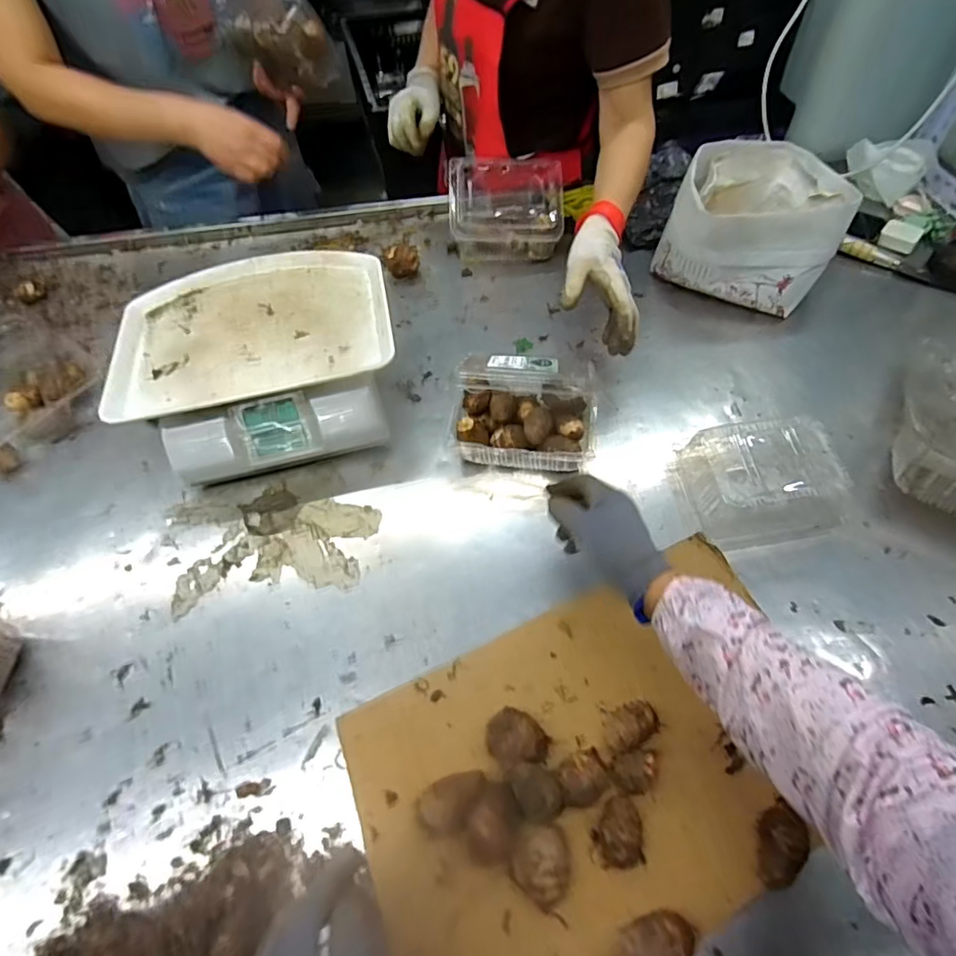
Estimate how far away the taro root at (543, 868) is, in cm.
43.2
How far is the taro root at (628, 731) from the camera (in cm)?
49.0
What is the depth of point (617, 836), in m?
0.43
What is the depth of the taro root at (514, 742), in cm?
47.8
